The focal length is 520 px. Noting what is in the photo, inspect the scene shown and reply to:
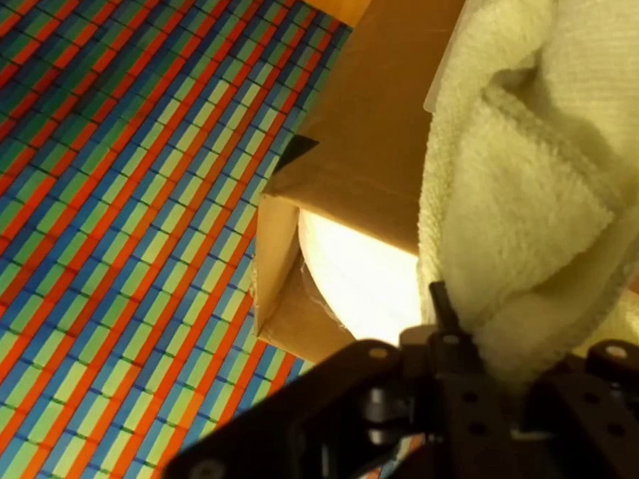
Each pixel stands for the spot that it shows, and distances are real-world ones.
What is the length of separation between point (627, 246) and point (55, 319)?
2.232 ft

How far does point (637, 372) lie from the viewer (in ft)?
0.352

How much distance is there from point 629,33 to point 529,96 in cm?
2.9

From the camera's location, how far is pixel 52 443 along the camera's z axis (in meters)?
0.629

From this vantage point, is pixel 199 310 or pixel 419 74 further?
pixel 199 310

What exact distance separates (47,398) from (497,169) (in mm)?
655

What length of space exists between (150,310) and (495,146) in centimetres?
62.3

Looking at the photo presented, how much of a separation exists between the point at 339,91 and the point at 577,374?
0.183m

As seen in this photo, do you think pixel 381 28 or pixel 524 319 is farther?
pixel 381 28

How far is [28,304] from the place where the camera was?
0.661 m

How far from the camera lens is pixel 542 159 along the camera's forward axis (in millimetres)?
123

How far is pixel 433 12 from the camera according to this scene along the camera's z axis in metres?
0.279

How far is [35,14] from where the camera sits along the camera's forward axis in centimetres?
75.8

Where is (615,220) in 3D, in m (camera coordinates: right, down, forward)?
(0.068, -0.004, 0.115)

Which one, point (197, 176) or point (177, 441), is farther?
point (197, 176)

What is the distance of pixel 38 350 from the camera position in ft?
2.135

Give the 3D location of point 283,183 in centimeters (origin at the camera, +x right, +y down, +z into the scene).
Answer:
(-1.5, -2.4, 22.5)

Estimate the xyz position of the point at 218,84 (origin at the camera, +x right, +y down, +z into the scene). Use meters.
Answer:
(-0.146, -0.227, 0.784)

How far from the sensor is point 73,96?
738 mm

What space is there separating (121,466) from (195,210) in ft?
1.079

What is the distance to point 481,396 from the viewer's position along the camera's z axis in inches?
3.75

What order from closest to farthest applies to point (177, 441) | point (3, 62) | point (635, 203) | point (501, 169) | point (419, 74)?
1. point (635, 203)
2. point (501, 169)
3. point (419, 74)
4. point (177, 441)
5. point (3, 62)

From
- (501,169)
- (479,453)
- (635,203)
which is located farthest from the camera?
(501,169)
